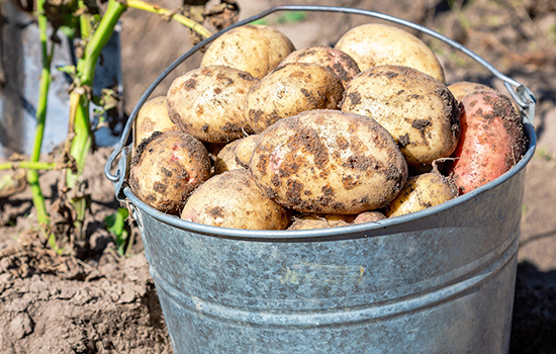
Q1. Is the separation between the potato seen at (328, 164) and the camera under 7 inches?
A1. no

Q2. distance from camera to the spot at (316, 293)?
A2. 17 inches

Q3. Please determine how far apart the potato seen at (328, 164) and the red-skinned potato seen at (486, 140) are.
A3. 5 inches

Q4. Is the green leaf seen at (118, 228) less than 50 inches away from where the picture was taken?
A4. yes

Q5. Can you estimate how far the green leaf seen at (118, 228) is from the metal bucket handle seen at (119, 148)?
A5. 8 inches

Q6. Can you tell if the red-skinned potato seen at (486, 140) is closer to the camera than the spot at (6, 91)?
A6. yes

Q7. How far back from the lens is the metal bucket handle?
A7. 20 inches

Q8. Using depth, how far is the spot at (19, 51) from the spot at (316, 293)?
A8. 24 inches

